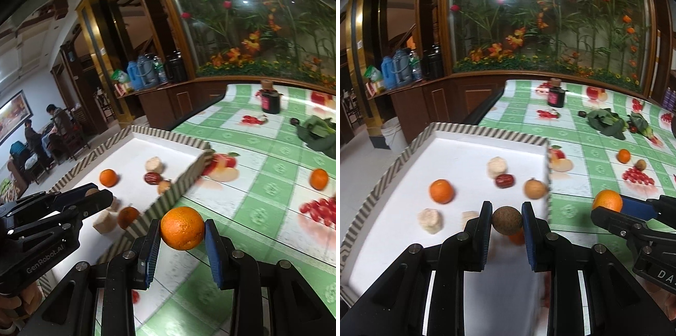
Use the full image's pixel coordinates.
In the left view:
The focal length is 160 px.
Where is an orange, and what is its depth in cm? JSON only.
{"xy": [182, 228], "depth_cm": 10.6}
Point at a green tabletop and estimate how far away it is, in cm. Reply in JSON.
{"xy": [269, 181], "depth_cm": 20.1}
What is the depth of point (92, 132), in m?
3.213
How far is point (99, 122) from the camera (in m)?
3.156
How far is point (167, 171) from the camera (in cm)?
26.2
